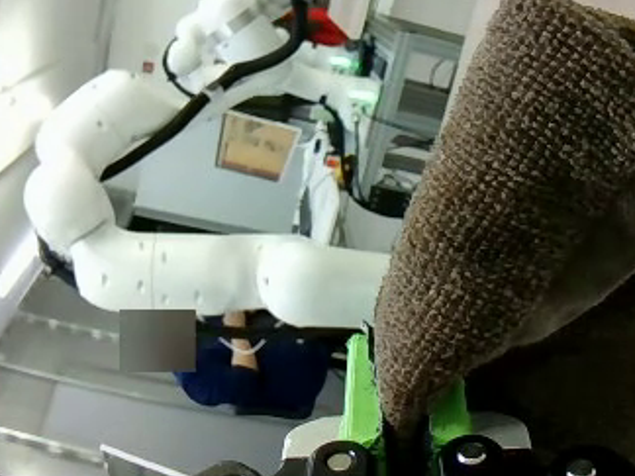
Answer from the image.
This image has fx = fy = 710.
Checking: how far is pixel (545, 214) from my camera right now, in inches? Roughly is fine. That's 4 inches.
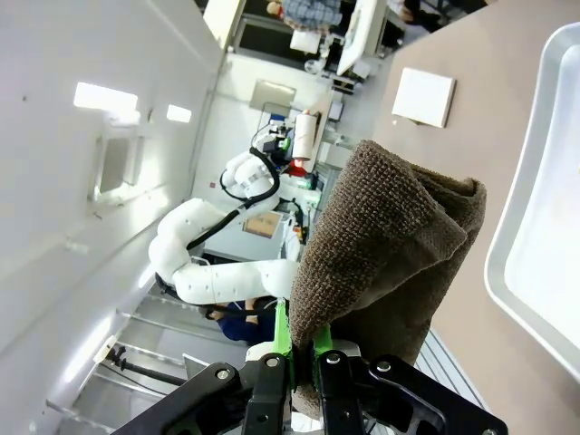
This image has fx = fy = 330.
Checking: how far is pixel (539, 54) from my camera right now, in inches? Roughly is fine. That's 13 inches.
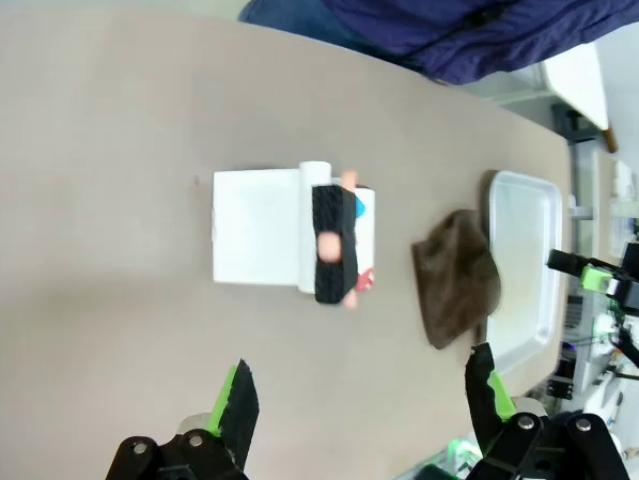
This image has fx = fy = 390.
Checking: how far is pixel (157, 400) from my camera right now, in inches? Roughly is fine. That's 13 inches.
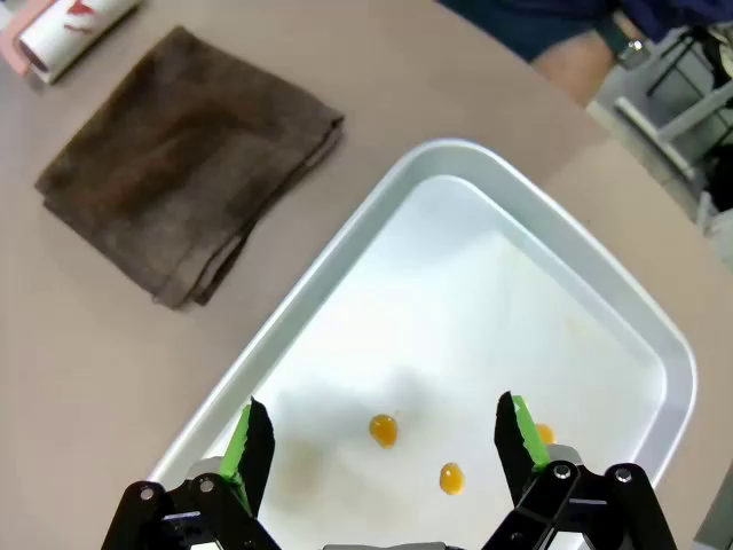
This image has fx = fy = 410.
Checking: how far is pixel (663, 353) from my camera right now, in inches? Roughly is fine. That's 11 inches.
